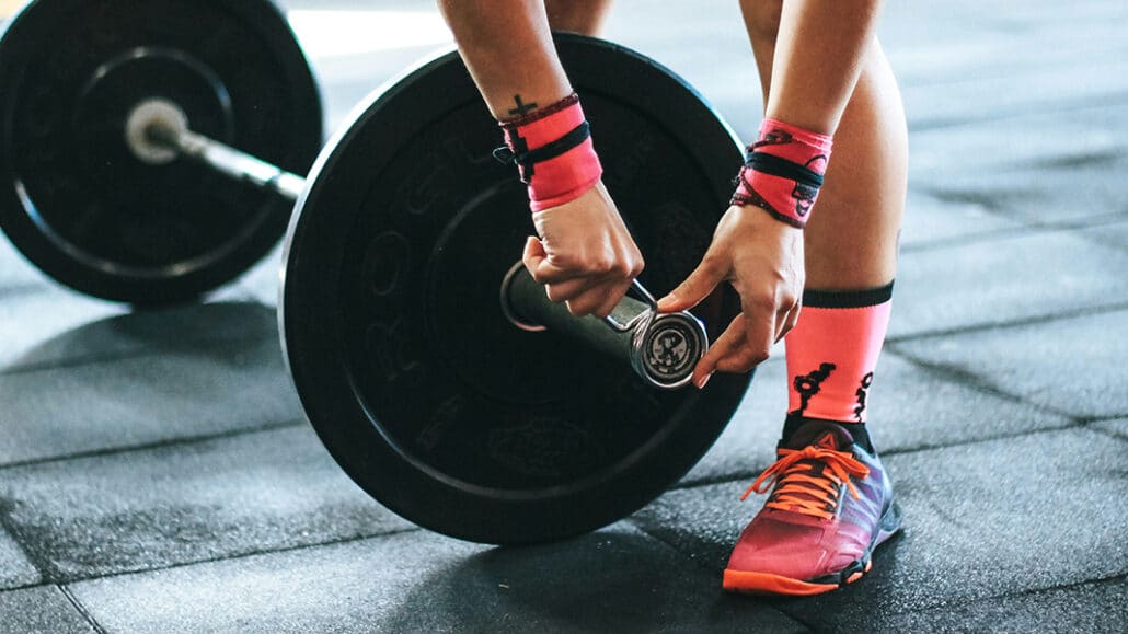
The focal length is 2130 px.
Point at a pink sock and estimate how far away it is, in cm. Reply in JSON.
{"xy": [836, 352], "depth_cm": 189.1}
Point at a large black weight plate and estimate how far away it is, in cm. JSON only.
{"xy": [449, 327], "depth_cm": 187.1}
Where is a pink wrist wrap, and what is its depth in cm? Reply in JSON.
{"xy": [552, 153], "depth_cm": 160.9}
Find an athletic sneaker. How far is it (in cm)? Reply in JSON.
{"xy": [815, 517], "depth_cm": 185.9}
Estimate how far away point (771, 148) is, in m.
1.632
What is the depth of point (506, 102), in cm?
162.0
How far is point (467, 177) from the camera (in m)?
1.860
